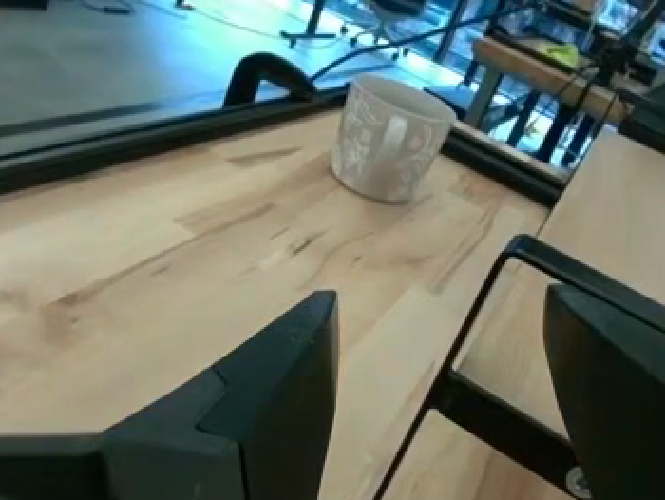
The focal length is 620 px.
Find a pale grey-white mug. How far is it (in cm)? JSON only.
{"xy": [390, 139], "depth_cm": 53.4}
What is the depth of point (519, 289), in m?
0.14
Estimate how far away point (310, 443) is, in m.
0.08
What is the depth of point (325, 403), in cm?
9.2
